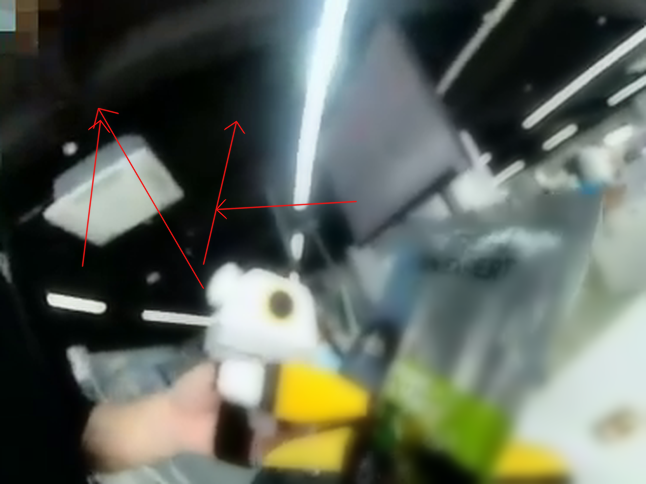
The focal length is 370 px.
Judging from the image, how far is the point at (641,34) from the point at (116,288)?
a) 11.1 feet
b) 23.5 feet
b
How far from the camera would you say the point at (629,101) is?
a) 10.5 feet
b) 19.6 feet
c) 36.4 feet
a
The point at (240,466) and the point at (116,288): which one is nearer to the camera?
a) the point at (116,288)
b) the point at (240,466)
b
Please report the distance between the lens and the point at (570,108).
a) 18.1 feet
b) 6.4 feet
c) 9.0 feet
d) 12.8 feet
d
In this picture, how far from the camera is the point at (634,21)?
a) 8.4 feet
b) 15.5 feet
a
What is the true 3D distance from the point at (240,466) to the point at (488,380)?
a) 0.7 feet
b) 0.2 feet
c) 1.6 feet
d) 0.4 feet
a
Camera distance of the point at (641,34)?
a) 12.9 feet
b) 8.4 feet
b
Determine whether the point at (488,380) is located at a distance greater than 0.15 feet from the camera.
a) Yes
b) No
a
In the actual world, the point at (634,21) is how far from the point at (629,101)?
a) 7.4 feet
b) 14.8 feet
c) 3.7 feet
c
